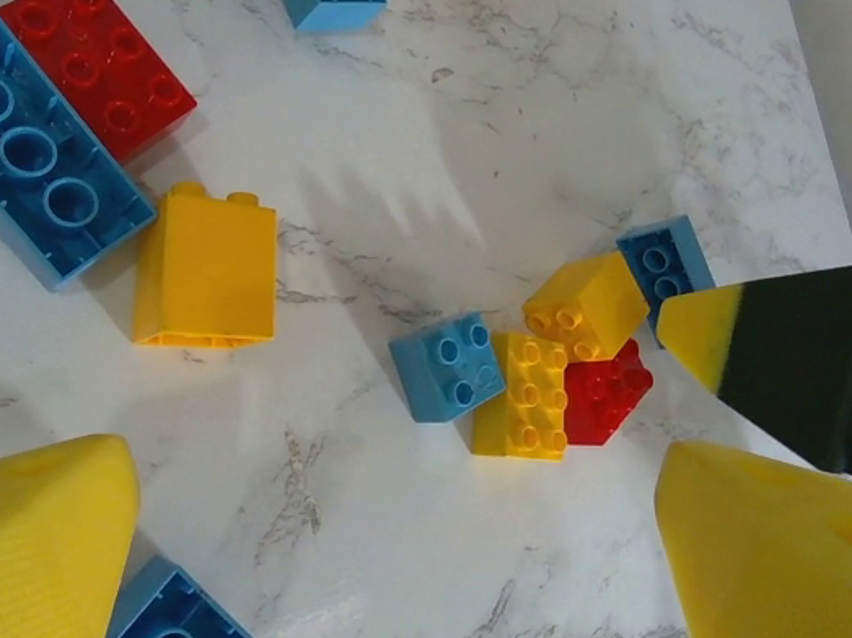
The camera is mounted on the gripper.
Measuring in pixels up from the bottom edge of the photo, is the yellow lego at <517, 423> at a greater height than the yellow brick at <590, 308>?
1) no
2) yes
1)
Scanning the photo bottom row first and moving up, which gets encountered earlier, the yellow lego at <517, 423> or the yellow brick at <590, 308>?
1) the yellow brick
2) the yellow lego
2)
